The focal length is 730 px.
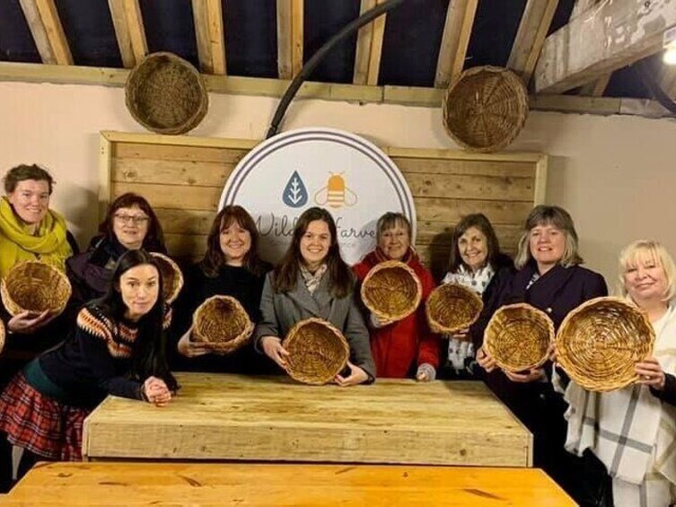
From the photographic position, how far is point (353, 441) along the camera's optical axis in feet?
7.93

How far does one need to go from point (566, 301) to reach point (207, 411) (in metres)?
1.52

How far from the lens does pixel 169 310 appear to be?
3.08 m

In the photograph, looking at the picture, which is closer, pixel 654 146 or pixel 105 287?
pixel 105 287

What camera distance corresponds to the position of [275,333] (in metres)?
3.07

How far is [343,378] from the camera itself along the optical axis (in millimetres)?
2922

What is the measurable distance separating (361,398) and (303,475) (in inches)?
25.6

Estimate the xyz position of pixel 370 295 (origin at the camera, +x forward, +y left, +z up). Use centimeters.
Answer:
(325, -14, -19)

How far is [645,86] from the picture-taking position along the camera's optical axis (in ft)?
13.0

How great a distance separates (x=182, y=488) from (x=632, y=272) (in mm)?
1677

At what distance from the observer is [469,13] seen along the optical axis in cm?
349

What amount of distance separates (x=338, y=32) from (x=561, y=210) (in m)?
1.42

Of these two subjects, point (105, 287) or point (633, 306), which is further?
point (105, 287)

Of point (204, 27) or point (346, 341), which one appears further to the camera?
point (204, 27)

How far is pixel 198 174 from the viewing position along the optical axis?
390cm

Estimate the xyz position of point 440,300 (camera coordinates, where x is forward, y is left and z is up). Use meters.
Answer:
(3.43, -0.48, -0.22)

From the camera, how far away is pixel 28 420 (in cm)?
290

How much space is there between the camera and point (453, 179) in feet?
13.0

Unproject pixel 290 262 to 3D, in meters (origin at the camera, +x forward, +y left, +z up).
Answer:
(3.15, 0.20, -0.04)

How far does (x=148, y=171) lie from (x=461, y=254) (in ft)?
5.55

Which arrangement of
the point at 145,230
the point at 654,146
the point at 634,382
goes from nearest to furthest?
the point at 634,382
the point at 145,230
the point at 654,146

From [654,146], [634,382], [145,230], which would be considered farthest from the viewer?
[654,146]

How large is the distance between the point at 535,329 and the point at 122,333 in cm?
155
